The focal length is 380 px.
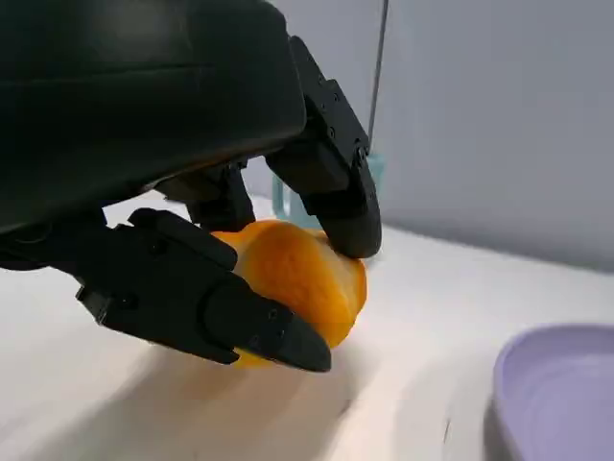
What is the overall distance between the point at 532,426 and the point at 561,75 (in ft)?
1.05

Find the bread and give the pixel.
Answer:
[297, 279]

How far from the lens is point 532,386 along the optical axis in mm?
181

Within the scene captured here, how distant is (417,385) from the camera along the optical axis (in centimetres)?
19.7

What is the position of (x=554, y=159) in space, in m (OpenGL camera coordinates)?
(0.238, 0.071, -0.368)

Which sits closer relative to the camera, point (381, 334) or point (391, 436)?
point (391, 436)

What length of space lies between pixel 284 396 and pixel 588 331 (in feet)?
0.55

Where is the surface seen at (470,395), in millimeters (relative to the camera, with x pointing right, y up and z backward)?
(81, -84, -193)

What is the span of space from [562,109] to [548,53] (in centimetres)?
5.3

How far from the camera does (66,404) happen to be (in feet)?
0.55

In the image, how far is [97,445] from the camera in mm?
148

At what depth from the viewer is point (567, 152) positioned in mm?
361

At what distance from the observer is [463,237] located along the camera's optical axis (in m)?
0.43

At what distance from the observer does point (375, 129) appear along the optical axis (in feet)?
1.40

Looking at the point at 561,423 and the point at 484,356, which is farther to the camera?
the point at 484,356

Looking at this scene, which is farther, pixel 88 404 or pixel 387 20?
pixel 387 20

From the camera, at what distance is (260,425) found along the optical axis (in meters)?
0.16

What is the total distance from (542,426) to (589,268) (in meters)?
0.29
